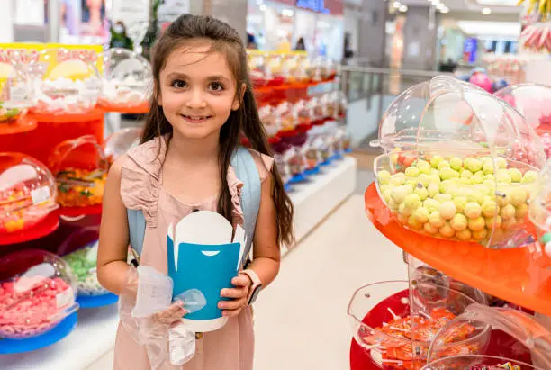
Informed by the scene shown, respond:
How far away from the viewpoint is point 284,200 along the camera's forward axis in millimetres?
1779

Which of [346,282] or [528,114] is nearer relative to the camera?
[528,114]

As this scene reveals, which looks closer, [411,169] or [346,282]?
[411,169]

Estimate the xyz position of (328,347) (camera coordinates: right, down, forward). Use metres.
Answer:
(0.31, 0.94, 3.59)

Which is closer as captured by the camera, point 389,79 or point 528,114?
point 528,114

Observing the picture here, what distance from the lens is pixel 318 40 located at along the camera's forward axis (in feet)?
26.7

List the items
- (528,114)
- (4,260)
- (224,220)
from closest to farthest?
(224,220) → (528,114) → (4,260)

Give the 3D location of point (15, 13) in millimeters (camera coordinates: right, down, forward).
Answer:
(-1566, -1031, 3719)

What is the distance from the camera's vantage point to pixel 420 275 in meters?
1.91

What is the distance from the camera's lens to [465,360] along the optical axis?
150cm

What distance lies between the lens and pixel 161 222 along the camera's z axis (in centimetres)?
166

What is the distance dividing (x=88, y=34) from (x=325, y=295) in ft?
10.2

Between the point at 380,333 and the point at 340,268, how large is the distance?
323cm

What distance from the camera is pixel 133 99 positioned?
11.3 feet

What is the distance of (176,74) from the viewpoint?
5.19 ft

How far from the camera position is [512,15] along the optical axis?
30.8 feet

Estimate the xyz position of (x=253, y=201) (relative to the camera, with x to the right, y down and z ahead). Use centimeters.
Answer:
(-6, 5, 171)

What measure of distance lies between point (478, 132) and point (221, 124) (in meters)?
0.72

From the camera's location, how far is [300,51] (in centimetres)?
646

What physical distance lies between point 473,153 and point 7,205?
1.96m

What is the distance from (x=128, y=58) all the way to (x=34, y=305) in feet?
5.40

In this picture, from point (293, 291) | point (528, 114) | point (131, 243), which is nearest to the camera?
point (131, 243)

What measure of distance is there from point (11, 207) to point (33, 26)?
67.6 inches
